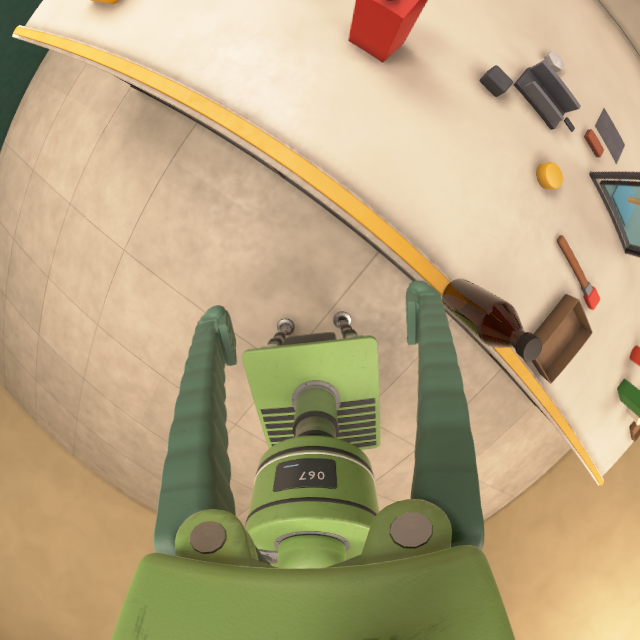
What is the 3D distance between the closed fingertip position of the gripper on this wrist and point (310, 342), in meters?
0.851

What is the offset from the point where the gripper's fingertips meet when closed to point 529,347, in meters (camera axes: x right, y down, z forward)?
(0.263, 0.038, 0.061)

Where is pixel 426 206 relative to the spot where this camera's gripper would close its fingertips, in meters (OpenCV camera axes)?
(0.213, -0.222, 0.284)

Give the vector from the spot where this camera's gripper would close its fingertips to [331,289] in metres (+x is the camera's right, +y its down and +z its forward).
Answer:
(0.062, -0.157, 1.280)

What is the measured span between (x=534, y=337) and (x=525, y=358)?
2.9cm

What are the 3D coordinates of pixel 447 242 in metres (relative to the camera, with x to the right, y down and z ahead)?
(0.263, -0.160, 0.542)

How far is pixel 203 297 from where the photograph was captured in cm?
152.5

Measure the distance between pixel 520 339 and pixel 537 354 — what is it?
0.033 meters

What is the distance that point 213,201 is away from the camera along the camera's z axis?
1.343 meters

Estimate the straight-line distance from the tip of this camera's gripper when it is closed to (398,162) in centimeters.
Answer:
42.2

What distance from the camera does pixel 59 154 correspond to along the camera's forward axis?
115.1 centimetres

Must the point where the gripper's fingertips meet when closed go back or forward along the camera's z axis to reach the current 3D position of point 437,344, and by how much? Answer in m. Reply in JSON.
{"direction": "back", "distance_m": 0.101}

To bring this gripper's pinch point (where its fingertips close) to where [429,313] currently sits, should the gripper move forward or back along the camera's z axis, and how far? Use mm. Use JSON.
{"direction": "back", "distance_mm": 62}

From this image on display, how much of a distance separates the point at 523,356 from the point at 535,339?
0.027 m

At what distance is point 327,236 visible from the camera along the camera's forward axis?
1.416 m

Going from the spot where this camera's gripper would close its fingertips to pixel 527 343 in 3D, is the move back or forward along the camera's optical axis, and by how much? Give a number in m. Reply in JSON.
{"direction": "forward", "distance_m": 0.059}

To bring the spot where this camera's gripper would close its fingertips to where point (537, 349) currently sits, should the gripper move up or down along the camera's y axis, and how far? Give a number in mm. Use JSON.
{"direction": "down", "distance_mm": 41}

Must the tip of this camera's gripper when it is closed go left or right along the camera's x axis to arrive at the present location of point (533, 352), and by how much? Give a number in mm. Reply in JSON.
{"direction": "right", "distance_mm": 273}

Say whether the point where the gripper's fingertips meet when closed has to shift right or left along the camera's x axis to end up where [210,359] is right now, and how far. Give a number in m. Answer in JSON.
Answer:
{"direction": "left", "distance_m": 0.059}

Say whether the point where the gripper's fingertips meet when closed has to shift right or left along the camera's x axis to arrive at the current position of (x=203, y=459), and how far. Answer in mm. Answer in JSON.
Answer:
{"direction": "left", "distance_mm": 36}
